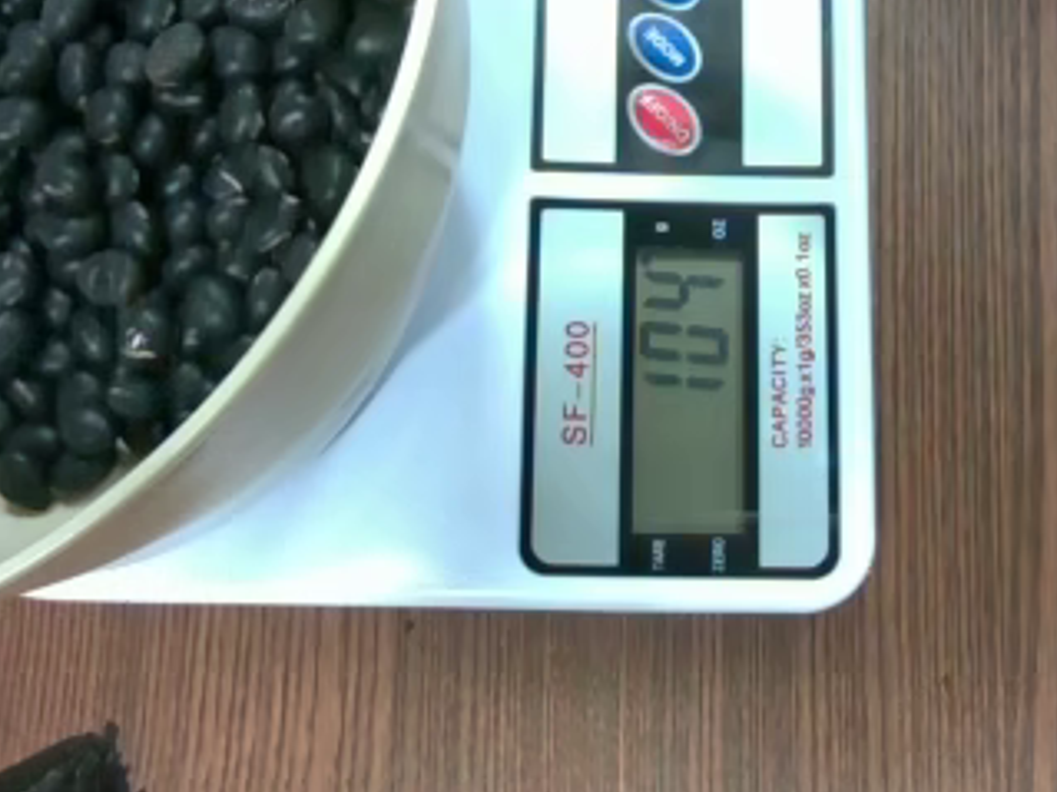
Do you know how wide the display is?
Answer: 0.8 in
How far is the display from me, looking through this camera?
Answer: About 7.7 in.
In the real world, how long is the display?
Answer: It's about 2.0 in long.
